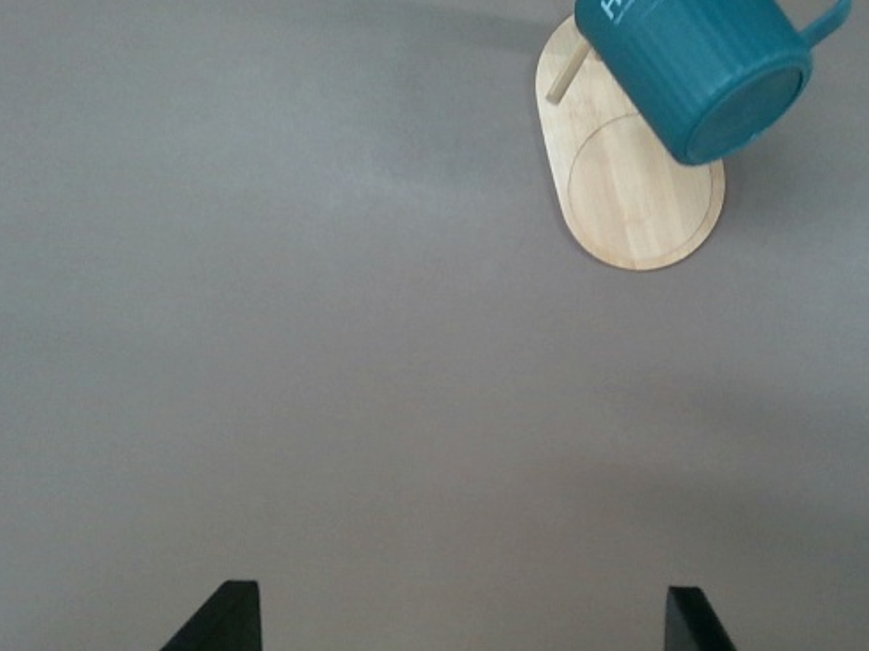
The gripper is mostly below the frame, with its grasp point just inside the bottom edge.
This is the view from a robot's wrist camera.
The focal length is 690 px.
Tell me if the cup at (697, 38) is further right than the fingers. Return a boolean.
True

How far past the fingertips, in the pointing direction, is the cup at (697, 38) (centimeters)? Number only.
16.5

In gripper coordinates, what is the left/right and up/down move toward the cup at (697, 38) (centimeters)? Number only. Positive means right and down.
[9.7, -19.8]

